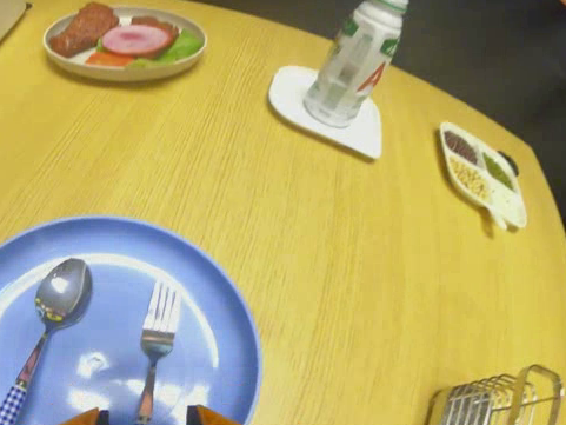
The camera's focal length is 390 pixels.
fork visible? Return JSON.
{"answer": true}

